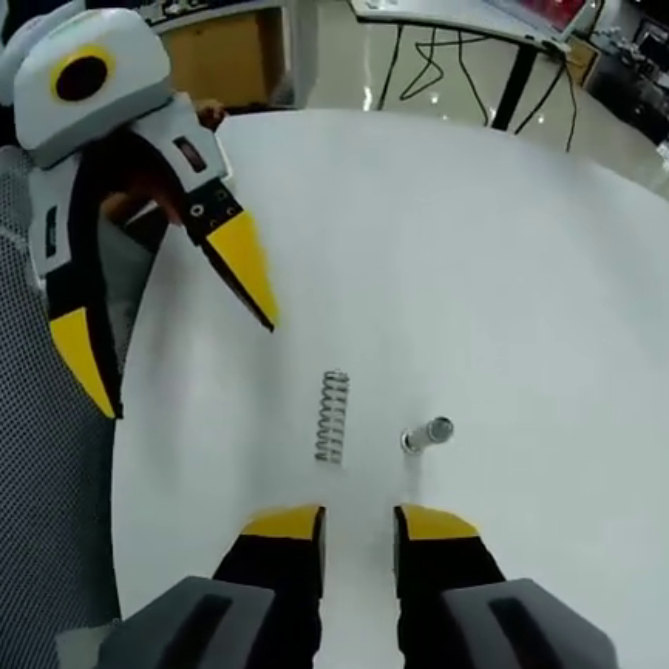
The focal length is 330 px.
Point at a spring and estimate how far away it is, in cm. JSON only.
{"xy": [329, 439], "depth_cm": 18.9}
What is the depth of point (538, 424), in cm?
19.4
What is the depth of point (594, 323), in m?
0.222
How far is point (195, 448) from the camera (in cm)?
18.5
